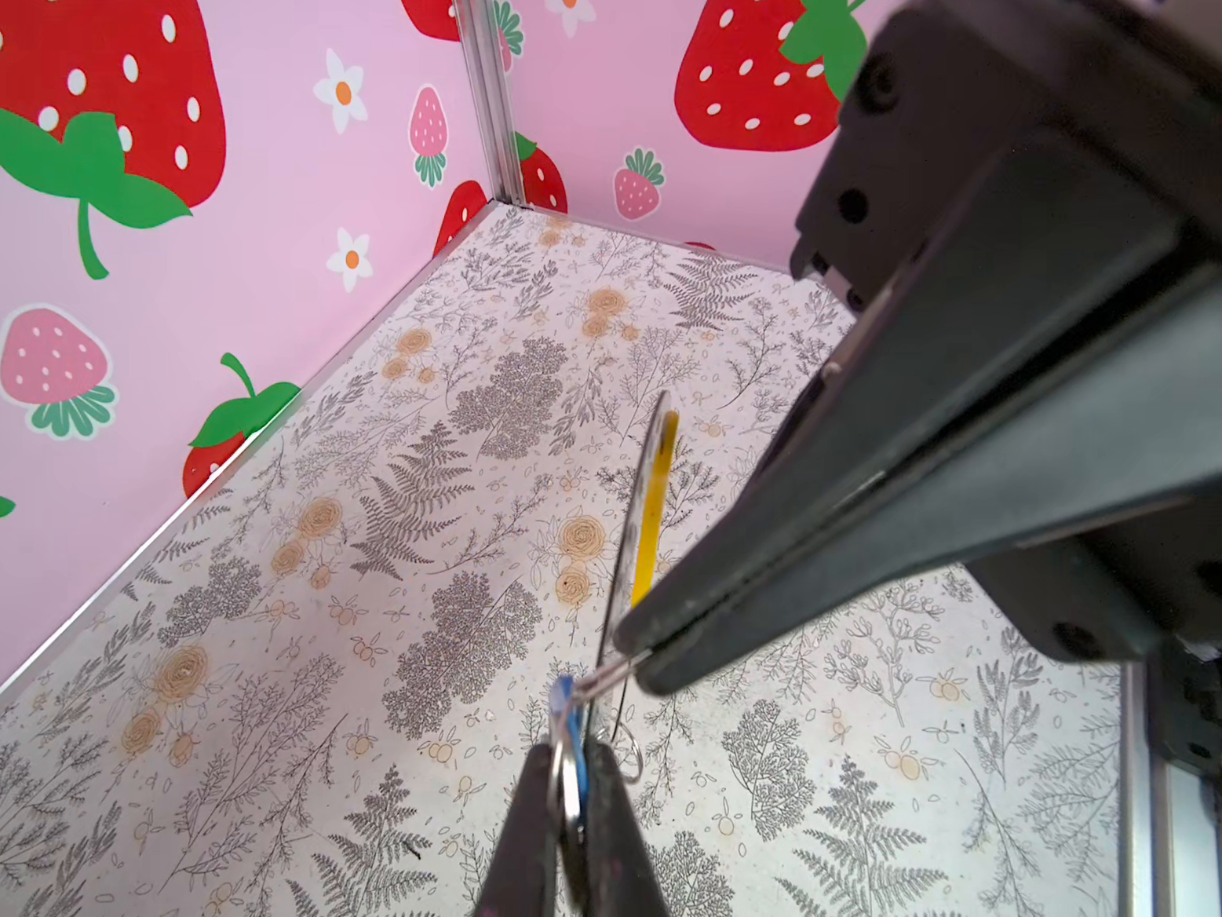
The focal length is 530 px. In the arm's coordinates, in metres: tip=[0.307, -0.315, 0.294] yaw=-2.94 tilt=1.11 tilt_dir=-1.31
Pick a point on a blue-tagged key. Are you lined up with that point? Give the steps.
Blue-tagged key: pixel (578, 729)
Going straight down, the gripper lands at: (629, 854)
Offset right in the picture: about 0.002 m
Offset up in the picture: about 0.006 m
Picture right, in the arm's axes = (cos(yaw), sin(yaw)) = (cos(-2.94), sin(-2.94)) = (-0.980, -0.200)
Picture up, in the arm's axes = (-sin(yaw), cos(yaw)) = (0.200, -0.980)
Move = offset right * picture right + offset up * picture up = 0.002 * (-0.980, -0.200) + 0.006 * (0.200, -0.980) = (-0.001, -0.006) m
New position = tip + move = (0.307, -0.315) + (-0.001, -0.006) = (0.306, -0.321) m
Length of the move = sqrt((-0.001)^2 + (-0.006)^2) = 0.006 m
Lined up (within 0.02 m)? 0.006 < 0.02, so yes
